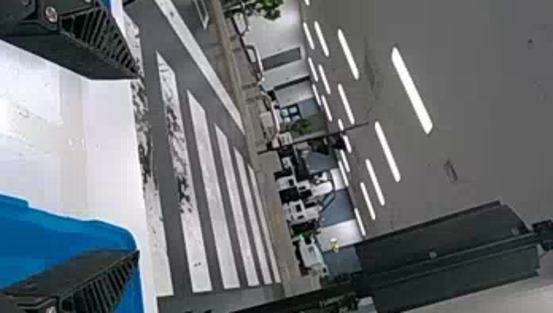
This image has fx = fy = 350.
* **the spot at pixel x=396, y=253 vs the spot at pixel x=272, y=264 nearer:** The spot at pixel x=396, y=253.
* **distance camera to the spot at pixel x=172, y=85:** 11.4 ft.
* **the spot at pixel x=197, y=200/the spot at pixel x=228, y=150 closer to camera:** The spot at pixel x=197, y=200.
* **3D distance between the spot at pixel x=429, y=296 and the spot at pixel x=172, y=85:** 9.6 ft.
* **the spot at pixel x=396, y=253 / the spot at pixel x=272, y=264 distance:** 15.5 ft.
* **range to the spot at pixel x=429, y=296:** 5.1 ft.
